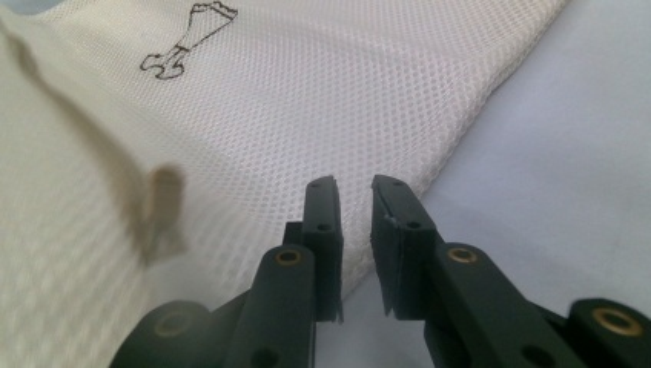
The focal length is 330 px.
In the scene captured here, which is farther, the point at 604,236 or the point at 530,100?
the point at 530,100

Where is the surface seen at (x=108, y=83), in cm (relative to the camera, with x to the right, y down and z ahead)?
(-14.1, -6.5, 21.5)

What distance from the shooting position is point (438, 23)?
0.18m

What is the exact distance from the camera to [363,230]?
107 millimetres

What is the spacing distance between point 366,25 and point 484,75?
7.8cm

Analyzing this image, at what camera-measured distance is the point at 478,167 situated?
0.455 ft

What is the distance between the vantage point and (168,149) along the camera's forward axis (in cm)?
16.4

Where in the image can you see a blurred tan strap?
(157, 204)

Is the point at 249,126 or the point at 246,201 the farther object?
the point at 249,126

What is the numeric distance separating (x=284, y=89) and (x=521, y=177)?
121mm

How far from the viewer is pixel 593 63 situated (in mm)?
160

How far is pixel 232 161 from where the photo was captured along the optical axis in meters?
0.15

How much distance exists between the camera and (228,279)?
101 millimetres

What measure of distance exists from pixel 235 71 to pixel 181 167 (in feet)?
0.26

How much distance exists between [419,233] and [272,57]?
16.2 centimetres

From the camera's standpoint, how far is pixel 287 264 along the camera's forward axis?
0.07 metres

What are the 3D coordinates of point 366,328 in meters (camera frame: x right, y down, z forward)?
(0.014, 0.049, 0.112)

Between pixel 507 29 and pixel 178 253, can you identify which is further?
pixel 507 29
